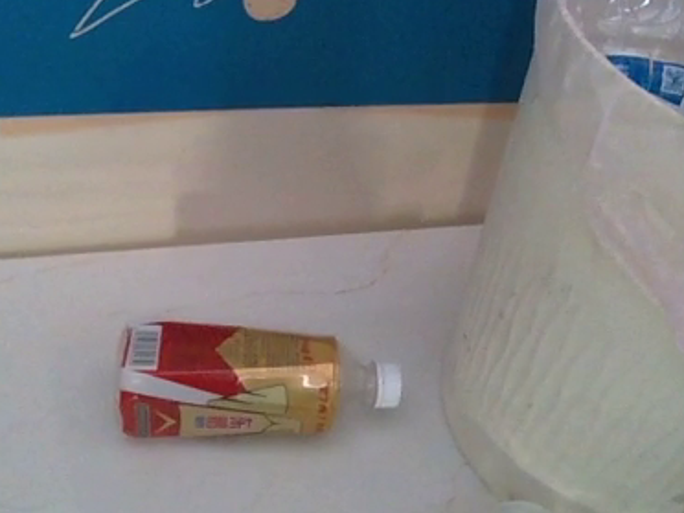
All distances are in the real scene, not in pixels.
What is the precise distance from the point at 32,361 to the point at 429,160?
0.351 meters

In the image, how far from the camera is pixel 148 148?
53.2 centimetres

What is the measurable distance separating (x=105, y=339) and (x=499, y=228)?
29.4cm

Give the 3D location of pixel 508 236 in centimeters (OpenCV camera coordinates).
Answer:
(8.9, -1.1, 39.4)

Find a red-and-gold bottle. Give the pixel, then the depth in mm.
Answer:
(228, 381), 439 mm

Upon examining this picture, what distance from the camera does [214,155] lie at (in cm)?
55.4

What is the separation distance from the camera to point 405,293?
59.9 centimetres

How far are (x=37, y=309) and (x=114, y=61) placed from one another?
0.634 feet

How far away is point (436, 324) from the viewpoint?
22.87 inches

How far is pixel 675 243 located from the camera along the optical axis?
0.944ft

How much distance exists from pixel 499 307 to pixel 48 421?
0.298m

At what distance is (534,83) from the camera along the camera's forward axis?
351 millimetres

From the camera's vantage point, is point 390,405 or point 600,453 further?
point 390,405

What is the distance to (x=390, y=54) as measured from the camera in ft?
1.746

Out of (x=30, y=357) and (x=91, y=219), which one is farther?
(x=91, y=219)

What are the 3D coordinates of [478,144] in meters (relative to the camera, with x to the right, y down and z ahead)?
(0.115, -0.095, 0.620)

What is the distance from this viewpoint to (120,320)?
53.3 cm

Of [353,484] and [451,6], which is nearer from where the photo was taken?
[353,484]
